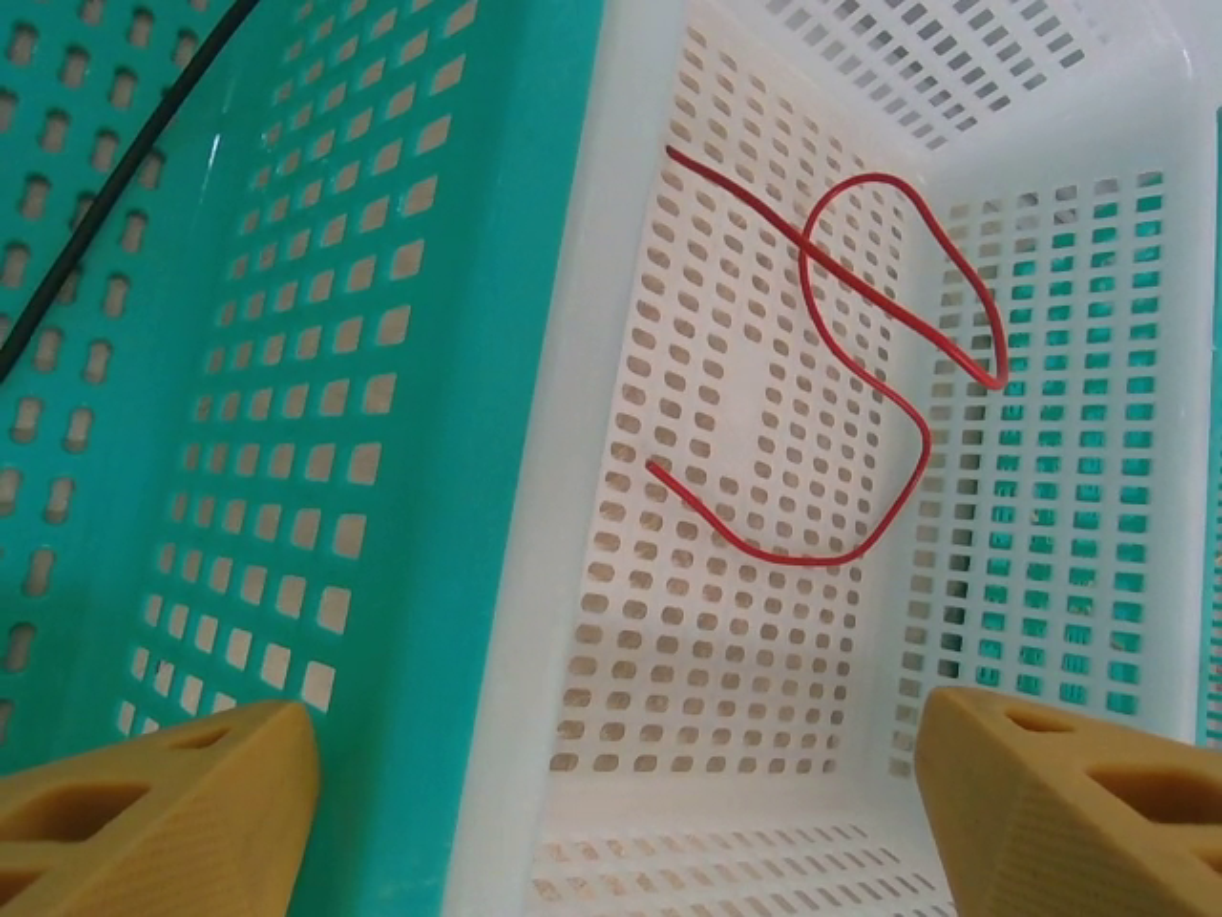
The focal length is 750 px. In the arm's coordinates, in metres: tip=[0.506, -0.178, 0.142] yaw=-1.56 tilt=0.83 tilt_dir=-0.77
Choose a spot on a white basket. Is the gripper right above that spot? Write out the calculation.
White basket: pixel (573, 478)
Spot straight below the gripper: (553, 705)
Gap right in the image: about 0.002 m
Gap up in the image: about 0.032 m
Image right, in the arm's axes = (cos(yaw), sin(yaw)) = (cos(-1.56), sin(-1.56)) = (0.011, -1.000)
Image up, in the arm's axes = (-sin(yaw), cos(yaw)) = (1.000, 0.011)
Move = gap right * image right + gap up * image up = 0.002 * (0.011, -1.000) + 0.032 * (1.000, 0.011) = (0.032, -0.002) m
Goal = tip + move = (0.506, -0.178) + (0.032, -0.002) = (0.538, -0.180) m
Distance to move = sqrt(0.032^2 + (-0.002)^2) = 0.032 m
Lined up (within 0.02 m)? 0.032 >= 0.02, so no
